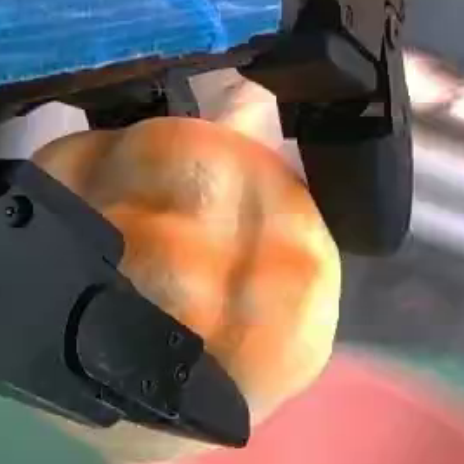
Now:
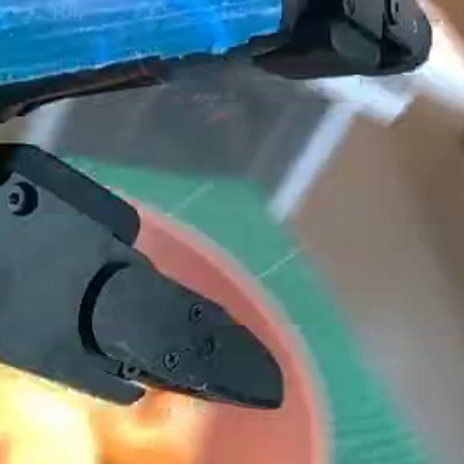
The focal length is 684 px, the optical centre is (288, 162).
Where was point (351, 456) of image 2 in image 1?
out of view
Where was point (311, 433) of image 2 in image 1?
out of view
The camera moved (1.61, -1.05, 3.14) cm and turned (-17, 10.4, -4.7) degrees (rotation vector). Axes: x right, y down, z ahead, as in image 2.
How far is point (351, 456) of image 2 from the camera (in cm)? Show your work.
In image 1: out of view, so can't triangulate
Depth by eye ~ 38.1 cm
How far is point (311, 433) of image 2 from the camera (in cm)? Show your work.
In image 1: out of view, so can't triangulate
Depth by eye ~ 26.8 cm
